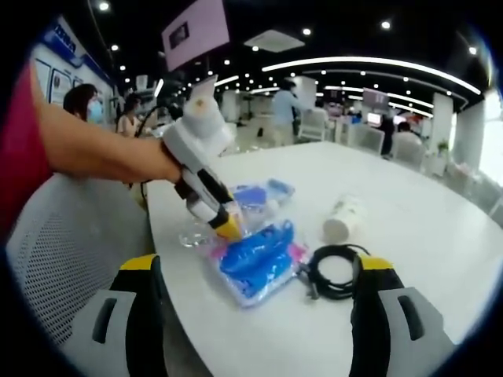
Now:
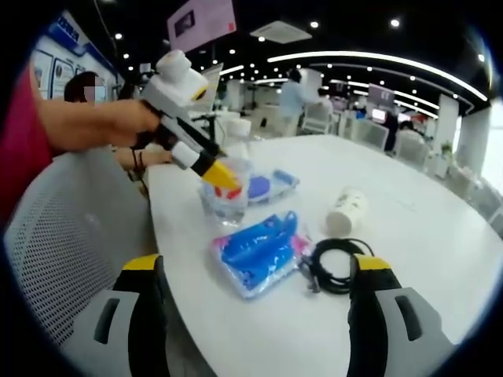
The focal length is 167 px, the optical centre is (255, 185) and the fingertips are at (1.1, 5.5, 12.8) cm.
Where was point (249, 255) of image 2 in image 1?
[247, 265]
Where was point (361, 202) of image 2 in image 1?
[358, 208]
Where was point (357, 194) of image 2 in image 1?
[354, 200]
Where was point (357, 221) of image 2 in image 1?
[354, 227]
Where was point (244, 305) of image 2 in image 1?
[242, 314]
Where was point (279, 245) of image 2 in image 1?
[277, 254]
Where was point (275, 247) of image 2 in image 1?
[273, 256]
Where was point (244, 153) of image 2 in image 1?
[241, 165]
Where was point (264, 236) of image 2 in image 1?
[262, 245]
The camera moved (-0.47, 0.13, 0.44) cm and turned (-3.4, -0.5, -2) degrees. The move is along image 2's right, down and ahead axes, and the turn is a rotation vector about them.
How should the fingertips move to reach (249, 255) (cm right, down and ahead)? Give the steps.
Match in image 1: (247, 265)
Lens distortion: small
With the camera's turn undone = (247, 265) rotated by (3.4, 0.5, 2) degrees = (246, 253)
Disparity in x = 246 − 249 = -3 px, too small to triangulate
Depth ≈ 20.6 cm
Right of the camera ≈ -0.7 cm
Down from the camera ≈ 9.3 cm
Offset = (right, down, depth) − fingertips = (-0.7, 9.3, 20.6) − (1.1, 5.5, 12.8) = (-1.8, 3.8, 7.8) cm
Would closing now pinch that exact spot? no
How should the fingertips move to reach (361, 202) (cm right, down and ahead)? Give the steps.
Match in image 1: (358, 208)
Lens distortion: too large to triangulate
Depth ≈ 25.6 cm
Right of the camera ≈ 19.1 cm
Down from the camera ≈ 3.0 cm
Offset = (right, down, depth) − fingertips = (19.1, 3.0, 25.6) − (1.1, 5.5, 12.8) = (18.0, -2.5, 12.8) cm
Would closing now pinch that exact spot? no
